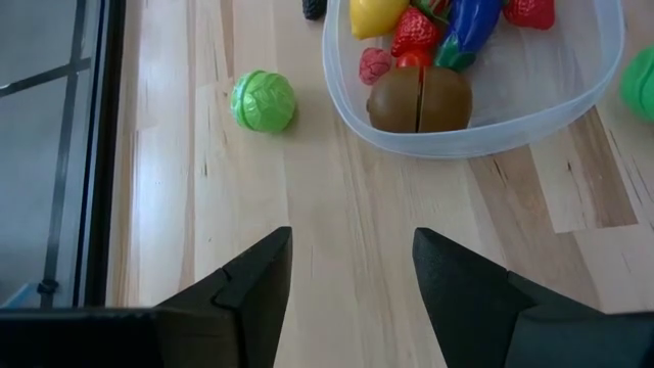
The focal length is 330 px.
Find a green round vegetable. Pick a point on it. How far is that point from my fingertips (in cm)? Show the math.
Where the fingertips would meet: at (360, 245), depth ≈ 11.0 cm
Green round vegetable: at (262, 95), depth ≈ 24.6 cm
Forward = object depth - fingertip depth = 24.6 - 11.0 = 13.6 cm
Right of the fingertips ≈ -6.0 cm
Down from the fingertips ≈ -8.7 cm
Distance = sqrt(forward^2 + right^2 + down^2) = sqrt(13.6^2 + (-6.0)^2 + (-8.7)^2) = 17.2 cm
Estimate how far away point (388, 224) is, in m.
0.236
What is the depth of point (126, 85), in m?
0.349
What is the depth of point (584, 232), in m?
0.200
